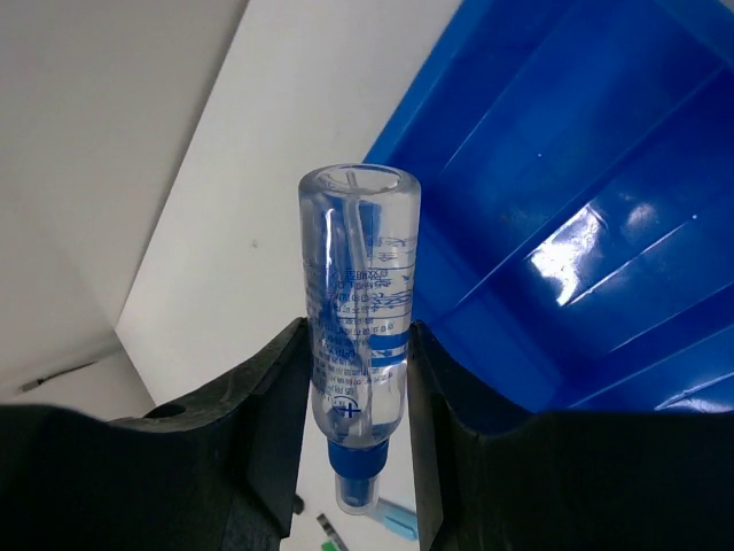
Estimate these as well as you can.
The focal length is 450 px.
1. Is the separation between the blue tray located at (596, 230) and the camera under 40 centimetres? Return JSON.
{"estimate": true}
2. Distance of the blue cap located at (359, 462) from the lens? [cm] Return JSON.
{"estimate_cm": 14.8}
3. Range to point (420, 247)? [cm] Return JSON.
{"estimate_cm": 30.6}
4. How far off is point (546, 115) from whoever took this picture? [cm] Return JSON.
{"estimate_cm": 25.4}
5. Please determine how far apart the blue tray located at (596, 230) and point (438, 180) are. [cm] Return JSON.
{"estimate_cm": 10.3}
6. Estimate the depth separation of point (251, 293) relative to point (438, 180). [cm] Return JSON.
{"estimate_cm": 22.7}
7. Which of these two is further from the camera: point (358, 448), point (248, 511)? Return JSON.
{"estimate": "point (358, 448)"}
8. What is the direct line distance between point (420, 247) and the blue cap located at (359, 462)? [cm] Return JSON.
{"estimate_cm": 18.1}
